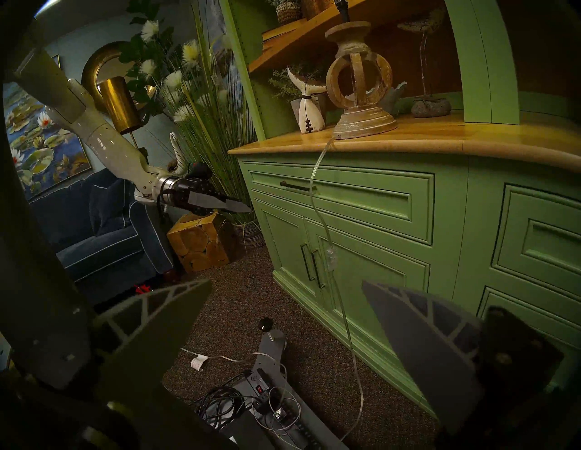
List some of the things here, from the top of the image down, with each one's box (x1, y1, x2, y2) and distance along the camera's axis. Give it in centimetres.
1. small potted plant: [266, 0, 302, 25]; 68.9 cm
2. tall artificial plant: [119, 0, 256, 207]; 119.4 cm
3. bird sculpture: [397, 6, 451, 117]; 47.7 cm
4. wooden table lamp: [325, 21, 397, 139]; 43.3 cm
5. round gold mirror: [81, 41, 156, 114]; 158.6 cm
6. small potted plant: [268, 63, 327, 123]; 82.5 cm
7. white whale tail figurine: [287, 67, 326, 134]; 74.5 cm
8. gold lamp shade: [98, 76, 142, 134]; 144.7 cm
9. dark blue sofa: [30, 169, 174, 306]; 128.0 cm
10. wooden cube stool: [167, 213, 236, 273]; 155.5 cm
11. black power strip: [246, 368, 323, 450]; 56.9 cm

